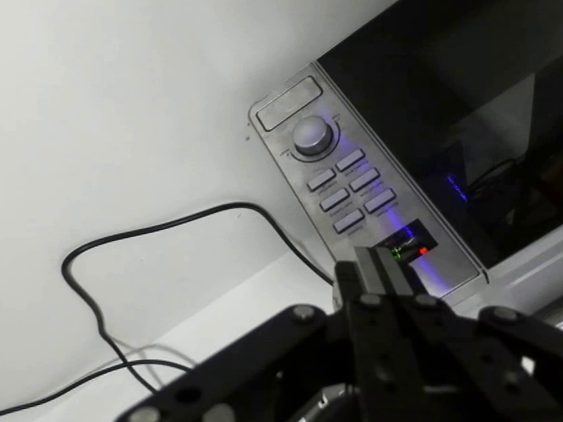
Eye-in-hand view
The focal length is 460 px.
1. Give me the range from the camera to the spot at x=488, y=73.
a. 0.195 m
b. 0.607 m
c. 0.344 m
c.
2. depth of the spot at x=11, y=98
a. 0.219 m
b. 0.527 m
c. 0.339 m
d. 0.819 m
c.
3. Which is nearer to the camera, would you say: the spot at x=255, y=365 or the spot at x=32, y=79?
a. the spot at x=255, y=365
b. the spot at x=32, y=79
a.
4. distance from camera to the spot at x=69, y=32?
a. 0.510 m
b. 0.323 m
b.
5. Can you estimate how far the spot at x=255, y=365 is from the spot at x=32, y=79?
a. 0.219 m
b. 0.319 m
b.
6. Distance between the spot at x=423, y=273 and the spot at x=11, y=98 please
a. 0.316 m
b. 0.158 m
a.
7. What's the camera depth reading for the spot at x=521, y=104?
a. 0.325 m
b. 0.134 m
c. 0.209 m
a.
